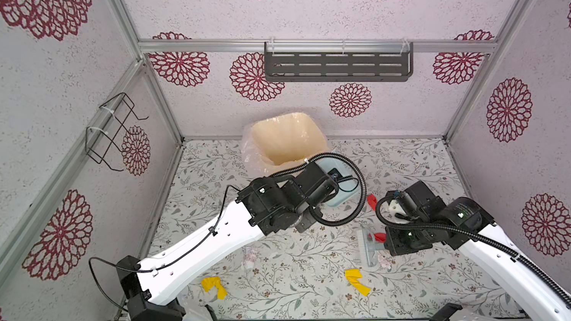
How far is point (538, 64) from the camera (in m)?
0.818
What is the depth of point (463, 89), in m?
1.105
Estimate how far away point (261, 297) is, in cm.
83.2
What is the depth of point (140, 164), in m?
0.994
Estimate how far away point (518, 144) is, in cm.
90.2
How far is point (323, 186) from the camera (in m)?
0.501
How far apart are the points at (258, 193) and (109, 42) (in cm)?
74.2
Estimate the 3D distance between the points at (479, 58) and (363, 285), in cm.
87.0
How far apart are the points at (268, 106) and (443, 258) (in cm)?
83.8
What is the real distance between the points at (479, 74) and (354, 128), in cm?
49.9
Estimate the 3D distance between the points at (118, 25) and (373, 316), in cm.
113.8
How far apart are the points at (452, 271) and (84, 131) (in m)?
1.110
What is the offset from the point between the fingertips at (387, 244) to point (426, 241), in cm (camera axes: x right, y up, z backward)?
3.0, 5.1, 15.9
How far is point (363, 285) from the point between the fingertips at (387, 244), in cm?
19.3
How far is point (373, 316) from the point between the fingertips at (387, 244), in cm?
22.9
